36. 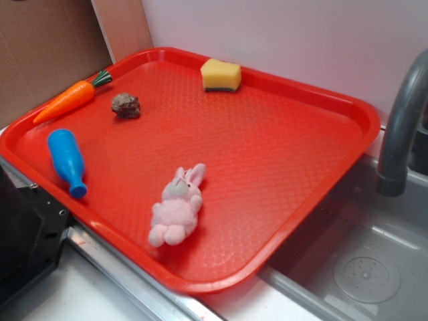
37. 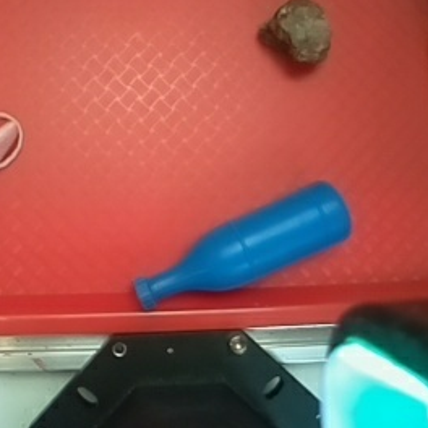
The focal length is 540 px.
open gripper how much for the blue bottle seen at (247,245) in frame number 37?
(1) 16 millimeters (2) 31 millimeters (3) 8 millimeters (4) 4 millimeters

(2)

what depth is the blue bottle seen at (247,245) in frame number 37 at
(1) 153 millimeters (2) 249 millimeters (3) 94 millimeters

(2)

